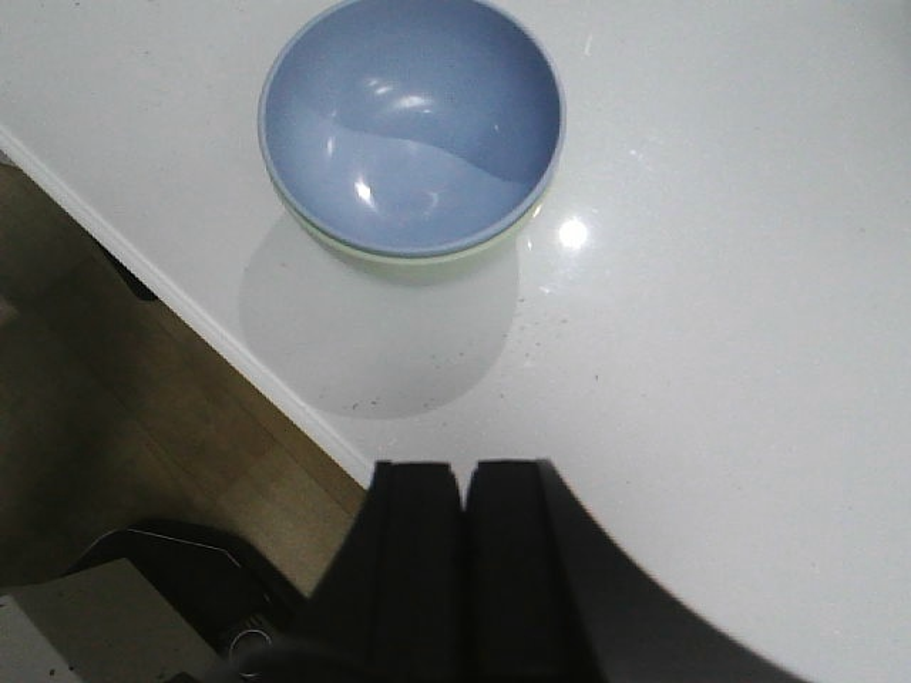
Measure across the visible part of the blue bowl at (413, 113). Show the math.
True size ~ 13.2 cm
Edge pixels: (259, 129), (562, 129)
Size in pixels = 562 - 259 = 303 px
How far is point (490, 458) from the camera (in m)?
0.313
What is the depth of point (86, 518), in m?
1.082
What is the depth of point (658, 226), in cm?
37.2
